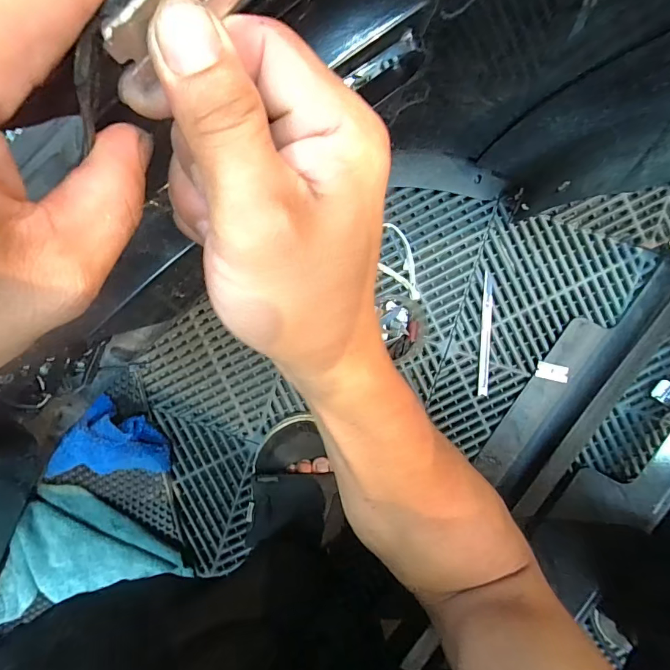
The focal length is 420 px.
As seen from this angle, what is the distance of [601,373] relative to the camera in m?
0.512

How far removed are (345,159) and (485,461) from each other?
0.511 metres

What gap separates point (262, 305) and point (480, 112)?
39.3 cm

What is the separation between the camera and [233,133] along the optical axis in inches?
4.51

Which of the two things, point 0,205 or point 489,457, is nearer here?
point 0,205

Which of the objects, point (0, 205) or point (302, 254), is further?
point (302, 254)

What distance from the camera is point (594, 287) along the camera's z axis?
1.725 ft

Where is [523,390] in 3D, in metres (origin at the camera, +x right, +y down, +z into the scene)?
(0.243, 0.072, 0.539)

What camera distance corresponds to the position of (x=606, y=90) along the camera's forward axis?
1.047 ft

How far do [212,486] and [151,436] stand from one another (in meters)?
0.104

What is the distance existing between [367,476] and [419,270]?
1.234ft

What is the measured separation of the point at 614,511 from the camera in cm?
49.0

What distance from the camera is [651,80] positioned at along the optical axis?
289 mm

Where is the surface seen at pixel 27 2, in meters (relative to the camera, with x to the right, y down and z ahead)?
(-0.059, -0.063, 0.081)

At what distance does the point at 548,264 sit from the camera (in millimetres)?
530

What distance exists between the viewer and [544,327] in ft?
1.755

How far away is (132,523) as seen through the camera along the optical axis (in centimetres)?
55.5

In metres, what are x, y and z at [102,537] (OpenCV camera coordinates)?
(-0.294, 0.255, 0.544)

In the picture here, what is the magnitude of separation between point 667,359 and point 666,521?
0.193 metres

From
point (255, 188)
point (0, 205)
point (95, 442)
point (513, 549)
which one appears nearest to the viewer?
point (0, 205)

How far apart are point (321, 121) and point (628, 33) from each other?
27.0 centimetres

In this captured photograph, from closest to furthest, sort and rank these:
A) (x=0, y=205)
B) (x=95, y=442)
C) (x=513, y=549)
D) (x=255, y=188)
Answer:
(x=0, y=205) → (x=255, y=188) → (x=513, y=549) → (x=95, y=442)

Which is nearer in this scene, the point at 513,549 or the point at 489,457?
the point at 513,549
